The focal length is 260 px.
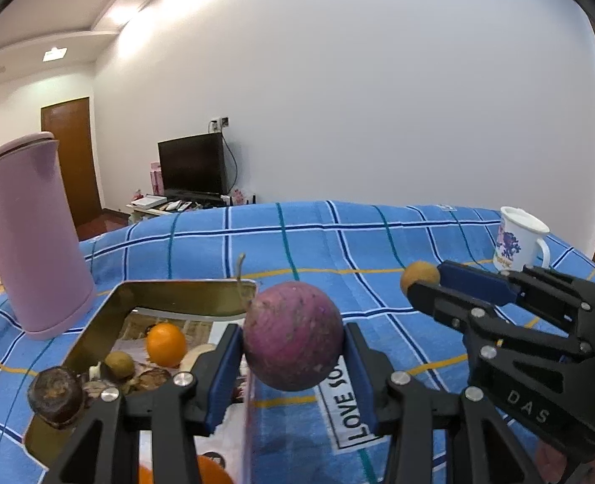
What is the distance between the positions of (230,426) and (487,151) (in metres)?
1.40

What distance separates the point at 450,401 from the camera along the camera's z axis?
0.201ft

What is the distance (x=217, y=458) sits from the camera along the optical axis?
11.2cm

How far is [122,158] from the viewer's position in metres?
2.55

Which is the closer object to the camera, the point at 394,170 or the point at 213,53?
the point at 394,170

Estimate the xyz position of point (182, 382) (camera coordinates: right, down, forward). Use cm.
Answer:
(-3.7, 4.5, 6.8)

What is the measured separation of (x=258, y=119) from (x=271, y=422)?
5.475ft

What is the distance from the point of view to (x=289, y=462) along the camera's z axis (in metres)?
0.11

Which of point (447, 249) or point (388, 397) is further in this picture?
point (447, 249)

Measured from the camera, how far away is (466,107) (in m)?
0.92

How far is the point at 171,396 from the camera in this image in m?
0.06

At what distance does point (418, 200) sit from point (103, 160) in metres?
4.00

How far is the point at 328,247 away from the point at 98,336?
11.46 inches

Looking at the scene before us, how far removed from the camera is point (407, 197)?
1250 mm

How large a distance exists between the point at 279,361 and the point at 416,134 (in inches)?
52.20

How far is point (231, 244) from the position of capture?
32.4 centimetres

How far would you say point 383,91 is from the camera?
3.639 ft

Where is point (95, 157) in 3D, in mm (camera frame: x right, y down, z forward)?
(-3181, -1440, 2999)

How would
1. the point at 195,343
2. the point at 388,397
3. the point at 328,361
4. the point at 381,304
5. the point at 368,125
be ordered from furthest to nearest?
1. the point at 368,125
2. the point at 381,304
3. the point at 195,343
4. the point at 328,361
5. the point at 388,397

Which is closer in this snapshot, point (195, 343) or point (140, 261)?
point (195, 343)

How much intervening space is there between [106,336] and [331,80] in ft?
4.83

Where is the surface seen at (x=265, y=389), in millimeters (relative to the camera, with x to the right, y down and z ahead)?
(-24, 110, 168)

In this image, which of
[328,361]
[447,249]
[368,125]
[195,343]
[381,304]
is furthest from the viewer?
[368,125]
